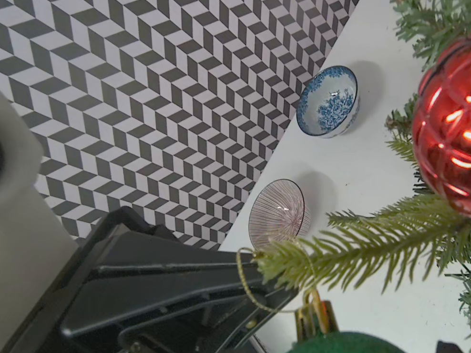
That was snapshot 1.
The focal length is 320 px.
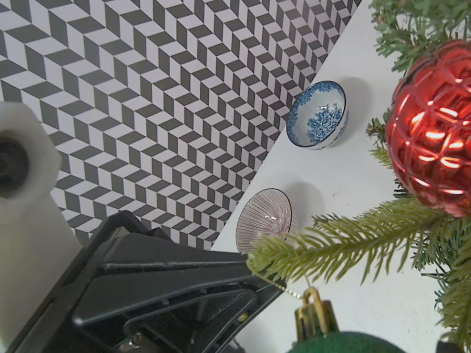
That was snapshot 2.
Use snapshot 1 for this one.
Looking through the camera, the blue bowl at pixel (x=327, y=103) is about 0.59 m away.
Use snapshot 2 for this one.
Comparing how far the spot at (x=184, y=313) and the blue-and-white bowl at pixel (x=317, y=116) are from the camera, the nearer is the spot at (x=184, y=313).
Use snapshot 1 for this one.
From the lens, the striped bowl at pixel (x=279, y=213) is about 0.57 m away.
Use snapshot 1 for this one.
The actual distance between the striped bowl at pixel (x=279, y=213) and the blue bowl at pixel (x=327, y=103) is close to 0.22 m.
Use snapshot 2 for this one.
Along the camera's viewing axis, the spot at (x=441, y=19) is 0.10 m out.
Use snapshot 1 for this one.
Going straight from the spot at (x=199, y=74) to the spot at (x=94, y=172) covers 0.24 m.
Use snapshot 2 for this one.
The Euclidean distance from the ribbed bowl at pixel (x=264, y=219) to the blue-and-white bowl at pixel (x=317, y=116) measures 0.22 m.
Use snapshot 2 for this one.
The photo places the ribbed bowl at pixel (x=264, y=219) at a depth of 0.58 m.
